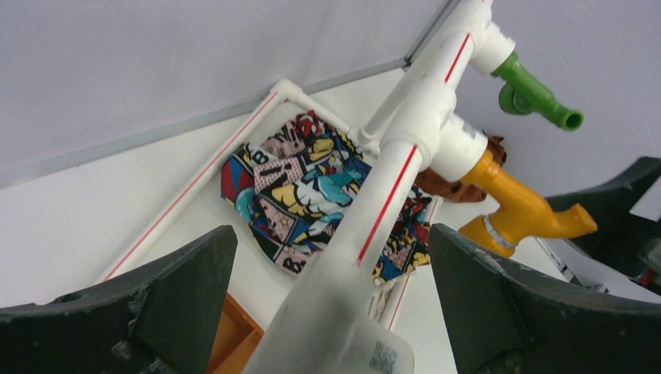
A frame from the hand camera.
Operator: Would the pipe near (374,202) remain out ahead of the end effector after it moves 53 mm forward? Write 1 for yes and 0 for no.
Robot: 0
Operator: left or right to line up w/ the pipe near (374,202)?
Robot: That's right.
